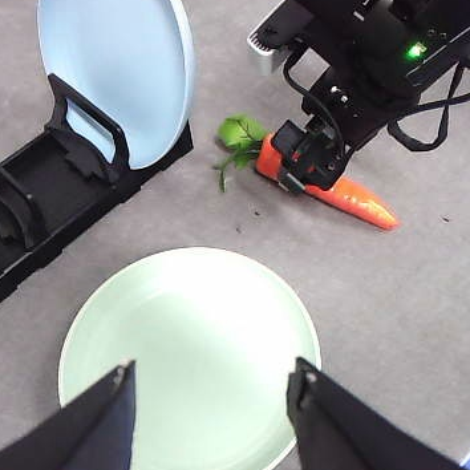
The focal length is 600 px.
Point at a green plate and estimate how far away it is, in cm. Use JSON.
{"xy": [214, 329], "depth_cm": 49.3}
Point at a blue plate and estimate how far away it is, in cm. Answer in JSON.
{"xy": [114, 24], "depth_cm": 52.8}
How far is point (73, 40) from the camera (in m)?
0.56
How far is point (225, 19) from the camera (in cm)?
68.1
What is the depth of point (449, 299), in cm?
49.1
